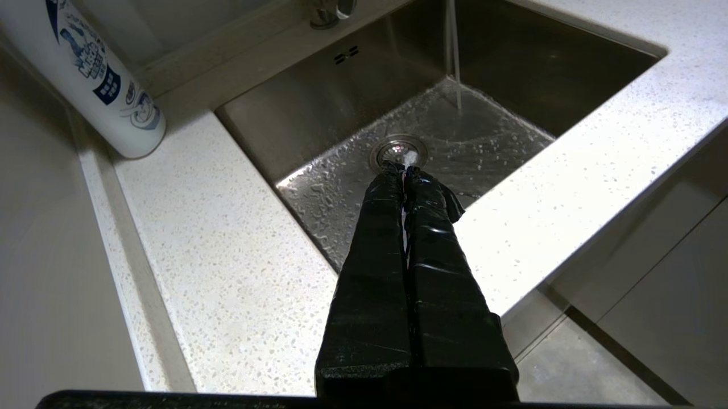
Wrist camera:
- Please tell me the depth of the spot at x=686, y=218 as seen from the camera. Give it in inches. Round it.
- In camera coordinates, the spot at x=686, y=218 has a depth of 23 in.
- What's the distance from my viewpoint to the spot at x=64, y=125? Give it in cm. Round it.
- The z-distance from the camera to the spot at x=64, y=125 is 49 cm.
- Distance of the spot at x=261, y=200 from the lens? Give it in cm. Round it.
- The camera sees the spot at x=261, y=200 at a depth of 43 cm.
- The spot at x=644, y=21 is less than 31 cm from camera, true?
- No.
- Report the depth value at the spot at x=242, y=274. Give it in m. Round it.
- Relative to the camera, the spot at x=242, y=274 sits at a depth of 0.38 m.
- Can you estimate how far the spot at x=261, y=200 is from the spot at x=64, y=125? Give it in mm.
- The spot at x=261, y=200 lies at a distance from the spot at x=64, y=125 of about 310 mm.
